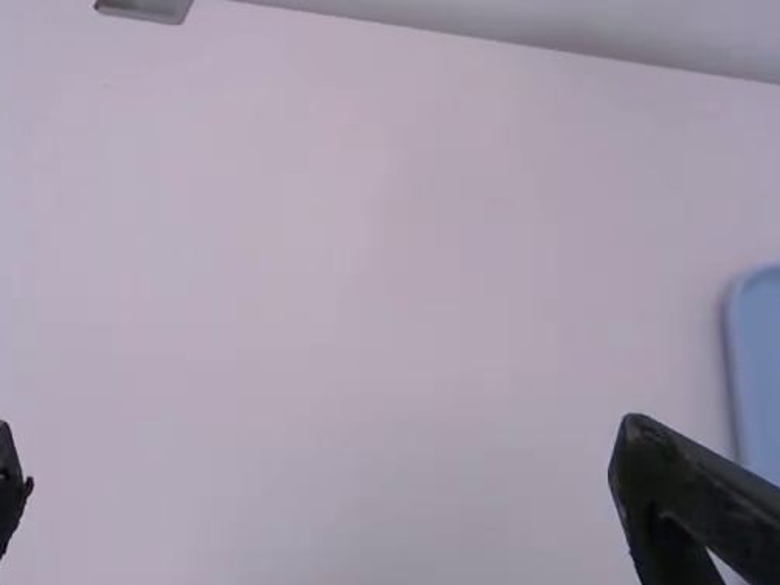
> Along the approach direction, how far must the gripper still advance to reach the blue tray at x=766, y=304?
roughly 0.178 metres
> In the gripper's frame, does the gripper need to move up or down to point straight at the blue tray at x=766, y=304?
down
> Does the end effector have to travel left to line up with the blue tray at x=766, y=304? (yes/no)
no
